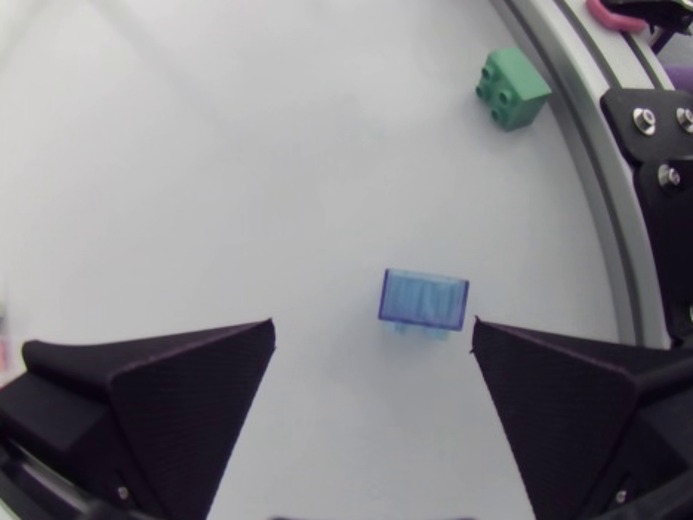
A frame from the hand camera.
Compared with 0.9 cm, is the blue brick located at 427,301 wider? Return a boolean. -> True
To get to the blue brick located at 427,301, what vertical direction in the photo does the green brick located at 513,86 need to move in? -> Down
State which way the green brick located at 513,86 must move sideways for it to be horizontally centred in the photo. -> Left
